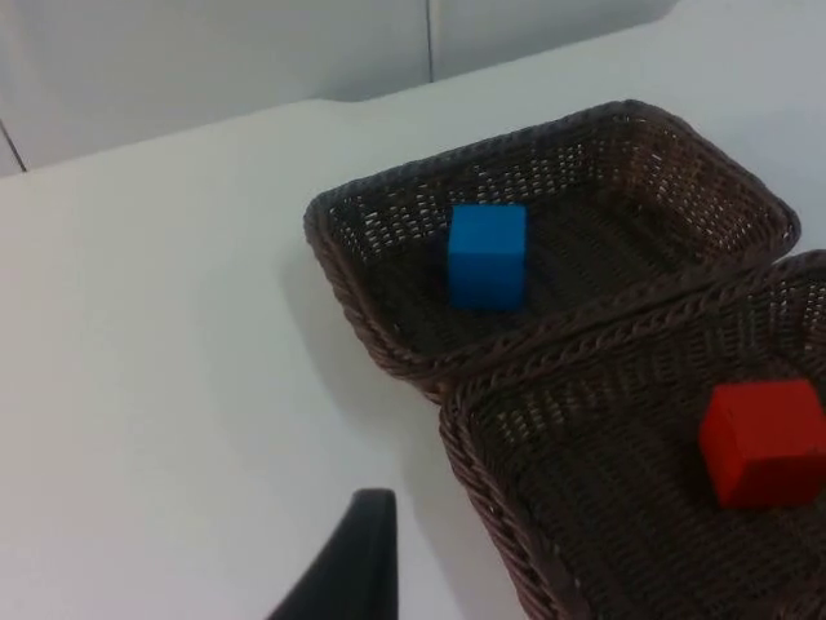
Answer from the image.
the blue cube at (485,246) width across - 4.8 cm
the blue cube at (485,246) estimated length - 6.9 cm
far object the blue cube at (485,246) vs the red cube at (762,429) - the blue cube
